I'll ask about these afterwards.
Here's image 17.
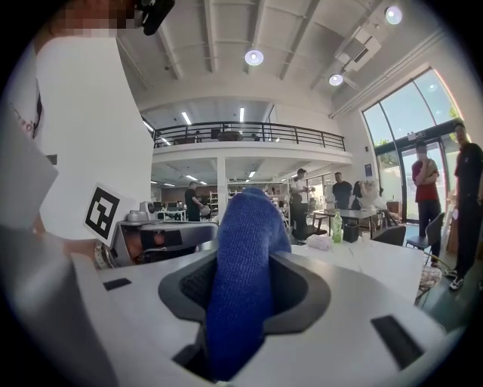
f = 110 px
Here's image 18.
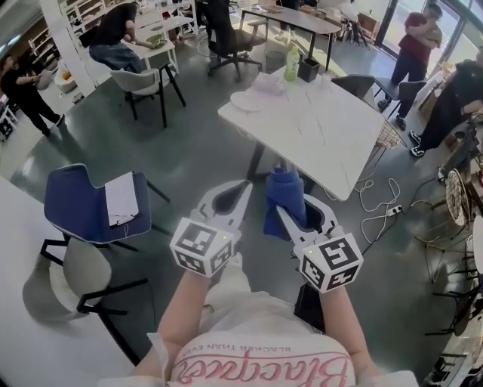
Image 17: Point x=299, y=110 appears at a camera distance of 394 cm.
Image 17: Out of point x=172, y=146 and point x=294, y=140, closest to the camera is point x=172, y=146.
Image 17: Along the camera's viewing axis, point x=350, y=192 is 220 cm out.
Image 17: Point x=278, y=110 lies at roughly 390 cm from the camera.
